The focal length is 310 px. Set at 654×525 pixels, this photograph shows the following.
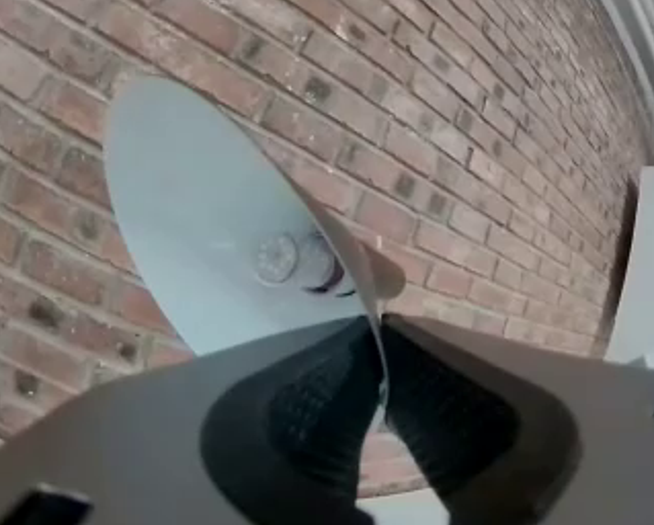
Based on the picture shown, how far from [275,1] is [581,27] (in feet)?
3.508

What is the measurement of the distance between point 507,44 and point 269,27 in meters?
0.541

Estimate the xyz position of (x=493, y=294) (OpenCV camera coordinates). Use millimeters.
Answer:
(350, 83, 625)

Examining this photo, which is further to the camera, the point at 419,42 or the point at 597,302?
the point at 597,302

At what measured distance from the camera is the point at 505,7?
47.3 centimetres

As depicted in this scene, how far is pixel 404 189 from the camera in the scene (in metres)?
0.473

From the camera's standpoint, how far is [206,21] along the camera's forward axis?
300 millimetres

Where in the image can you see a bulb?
(292,255)

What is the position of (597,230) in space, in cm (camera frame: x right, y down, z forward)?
(91.5, -5.1, 83.4)

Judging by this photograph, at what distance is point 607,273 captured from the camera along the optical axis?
941 mm

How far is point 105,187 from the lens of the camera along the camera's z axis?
12.43 inches

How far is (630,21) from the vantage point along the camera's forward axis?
72.5cm

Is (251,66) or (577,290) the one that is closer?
(251,66)

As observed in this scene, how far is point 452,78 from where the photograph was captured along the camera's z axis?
18.10 inches

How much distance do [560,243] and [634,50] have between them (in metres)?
1.342

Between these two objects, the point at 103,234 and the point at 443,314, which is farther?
the point at 443,314

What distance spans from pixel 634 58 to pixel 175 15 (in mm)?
1999

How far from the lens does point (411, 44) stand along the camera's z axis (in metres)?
0.411
